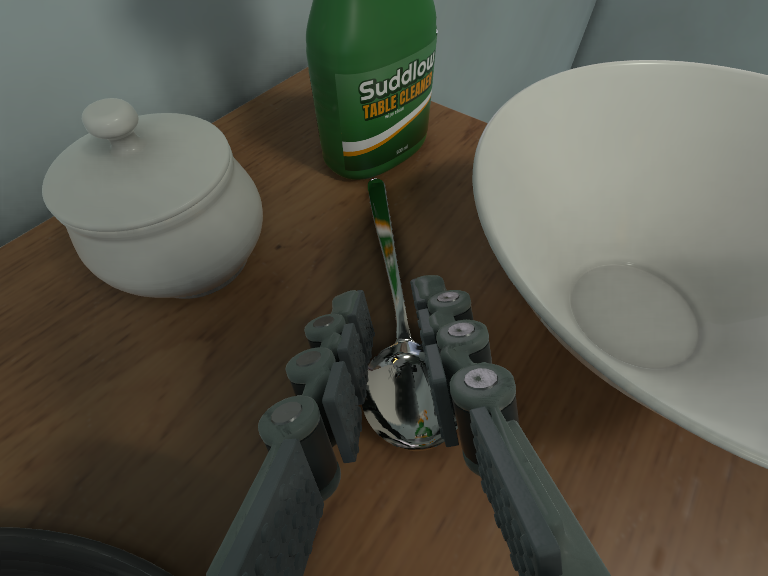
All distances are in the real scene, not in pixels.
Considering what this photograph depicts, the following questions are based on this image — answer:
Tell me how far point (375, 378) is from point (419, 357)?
23 millimetres

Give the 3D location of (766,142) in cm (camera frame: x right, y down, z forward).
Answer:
(17.9, -6.8, 18.1)

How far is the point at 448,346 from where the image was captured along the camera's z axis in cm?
10.7

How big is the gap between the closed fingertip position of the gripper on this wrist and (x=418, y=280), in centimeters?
2.2

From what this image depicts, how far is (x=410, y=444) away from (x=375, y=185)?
0.167 metres

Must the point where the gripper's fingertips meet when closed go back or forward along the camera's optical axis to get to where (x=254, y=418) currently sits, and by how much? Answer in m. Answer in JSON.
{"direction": "forward", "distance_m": 0.027}

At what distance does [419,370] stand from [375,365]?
2.2 centimetres

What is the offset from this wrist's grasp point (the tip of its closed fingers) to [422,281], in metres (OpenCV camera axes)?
(0.012, -0.018, 0.004)

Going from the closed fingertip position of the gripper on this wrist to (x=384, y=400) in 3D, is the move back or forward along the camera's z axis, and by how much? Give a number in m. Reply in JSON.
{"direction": "forward", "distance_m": 0.026}

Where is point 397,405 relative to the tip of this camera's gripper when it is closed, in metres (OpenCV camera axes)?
(0.003, 0.038, 0.027)

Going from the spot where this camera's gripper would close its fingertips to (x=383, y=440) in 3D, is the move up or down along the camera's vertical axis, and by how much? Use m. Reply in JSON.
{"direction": "down", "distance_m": 0.051}

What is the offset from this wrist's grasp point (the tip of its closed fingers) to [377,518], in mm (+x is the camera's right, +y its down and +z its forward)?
(-6, 76, 5)

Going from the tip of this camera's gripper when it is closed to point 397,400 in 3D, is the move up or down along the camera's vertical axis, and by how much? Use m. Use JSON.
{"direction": "down", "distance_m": 0.036}

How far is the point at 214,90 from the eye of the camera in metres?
0.310

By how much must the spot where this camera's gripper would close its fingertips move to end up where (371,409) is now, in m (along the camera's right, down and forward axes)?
(-0.009, 0.037, 0.018)

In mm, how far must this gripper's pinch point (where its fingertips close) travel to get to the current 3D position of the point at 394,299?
42

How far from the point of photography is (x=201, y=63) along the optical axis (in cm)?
29.1

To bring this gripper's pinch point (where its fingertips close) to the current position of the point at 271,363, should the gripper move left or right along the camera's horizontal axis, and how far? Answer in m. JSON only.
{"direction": "left", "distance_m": 0.059}

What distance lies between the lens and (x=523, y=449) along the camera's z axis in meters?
0.077

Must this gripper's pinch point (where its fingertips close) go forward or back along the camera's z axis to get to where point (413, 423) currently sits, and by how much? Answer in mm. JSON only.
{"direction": "forward", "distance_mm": 21}
